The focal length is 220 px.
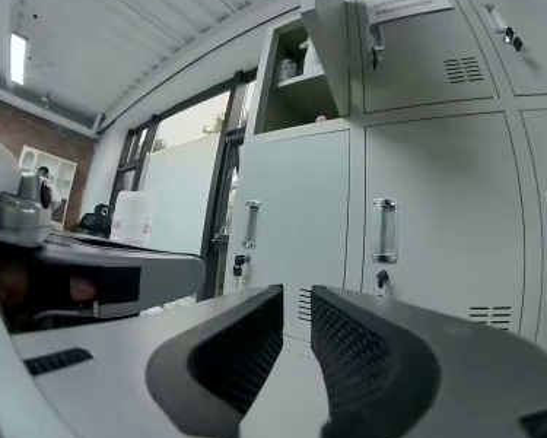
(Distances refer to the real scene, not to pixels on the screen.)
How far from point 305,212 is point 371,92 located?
0.285m

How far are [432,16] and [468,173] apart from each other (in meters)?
0.388

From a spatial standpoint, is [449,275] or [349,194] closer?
[449,275]

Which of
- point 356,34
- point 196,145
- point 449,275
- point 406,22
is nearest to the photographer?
point 449,275

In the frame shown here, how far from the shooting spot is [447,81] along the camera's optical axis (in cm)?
29.1

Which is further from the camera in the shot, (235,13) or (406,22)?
(235,13)

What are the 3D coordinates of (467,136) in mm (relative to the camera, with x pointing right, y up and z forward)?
(325, 128, 272)

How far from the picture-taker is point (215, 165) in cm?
169.7

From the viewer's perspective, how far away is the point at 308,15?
0.196 meters

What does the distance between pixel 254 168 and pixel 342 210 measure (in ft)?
0.813

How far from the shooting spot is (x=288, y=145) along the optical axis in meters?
0.485

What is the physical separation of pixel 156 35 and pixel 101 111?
2.568 m

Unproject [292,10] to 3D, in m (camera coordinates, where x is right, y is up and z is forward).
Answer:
(0.103, 1.476, 1.166)

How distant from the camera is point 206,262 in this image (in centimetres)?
163.9

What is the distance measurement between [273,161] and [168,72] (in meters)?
2.367

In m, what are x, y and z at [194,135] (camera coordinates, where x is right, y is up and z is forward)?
(-0.851, 0.866, 2.190)

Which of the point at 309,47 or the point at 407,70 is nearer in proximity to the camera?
the point at 407,70

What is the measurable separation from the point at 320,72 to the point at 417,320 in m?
0.643

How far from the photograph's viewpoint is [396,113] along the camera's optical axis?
0.348m

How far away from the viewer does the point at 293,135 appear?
1.568ft

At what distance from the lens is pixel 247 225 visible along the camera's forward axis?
1.714 ft

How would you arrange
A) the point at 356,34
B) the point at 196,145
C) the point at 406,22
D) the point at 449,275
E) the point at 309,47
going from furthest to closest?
1. the point at 196,145
2. the point at 309,47
3. the point at 356,34
4. the point at 406,22
5. the point at 449,275

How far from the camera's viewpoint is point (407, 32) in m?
0.334
